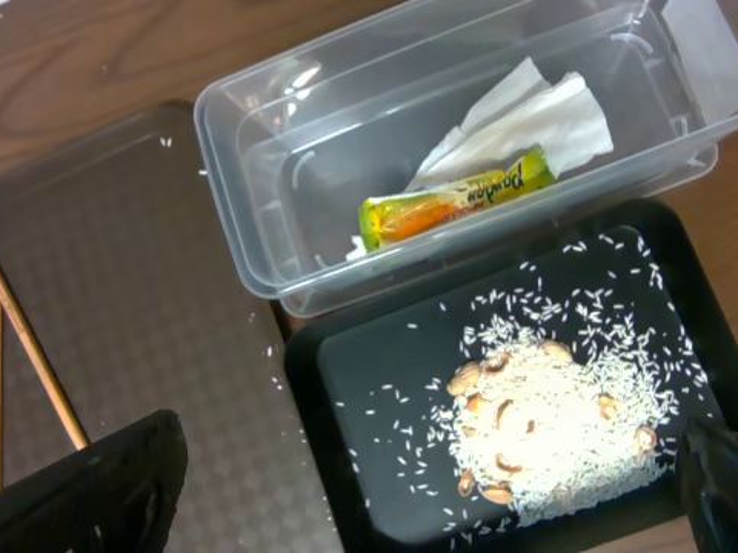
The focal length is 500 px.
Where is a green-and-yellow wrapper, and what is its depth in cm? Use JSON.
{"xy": [400, 215], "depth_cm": 32.9}
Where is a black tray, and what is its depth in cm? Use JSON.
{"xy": [359, 352], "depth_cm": 35.6}
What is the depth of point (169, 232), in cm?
38.6
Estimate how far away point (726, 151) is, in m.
0.350
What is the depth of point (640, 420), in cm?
33.0
